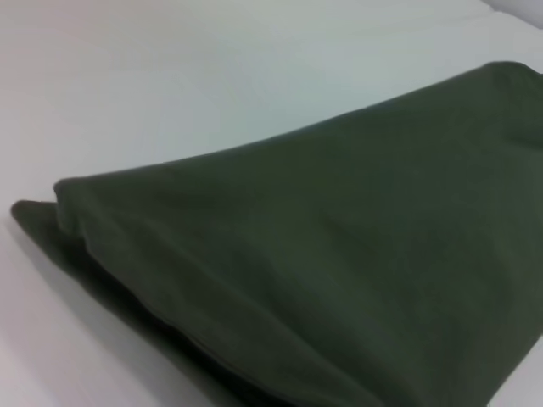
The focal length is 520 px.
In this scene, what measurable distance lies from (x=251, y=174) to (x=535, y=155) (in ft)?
0.895

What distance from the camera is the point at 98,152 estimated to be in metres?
0.339

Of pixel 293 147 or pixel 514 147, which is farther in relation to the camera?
pixel 514 147

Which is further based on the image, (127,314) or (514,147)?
(514,147)

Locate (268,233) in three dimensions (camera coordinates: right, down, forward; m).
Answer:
(0.002, 0.016, 0.301)

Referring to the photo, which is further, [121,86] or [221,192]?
[121,86]

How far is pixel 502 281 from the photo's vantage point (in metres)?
0.328

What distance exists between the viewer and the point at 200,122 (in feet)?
1.290

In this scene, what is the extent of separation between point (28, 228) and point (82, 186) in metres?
0.038

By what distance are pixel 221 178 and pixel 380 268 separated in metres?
0.113

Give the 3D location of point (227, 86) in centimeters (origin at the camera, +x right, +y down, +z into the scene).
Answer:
(-3.2, -10.3, 44.4)

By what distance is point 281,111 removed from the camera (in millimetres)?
433

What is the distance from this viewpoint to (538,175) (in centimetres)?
43.3

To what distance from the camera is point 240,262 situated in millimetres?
279

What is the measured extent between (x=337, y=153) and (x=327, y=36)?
0.814 ft

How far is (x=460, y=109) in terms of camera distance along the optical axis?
49.4cm

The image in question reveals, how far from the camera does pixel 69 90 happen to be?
1.260ft
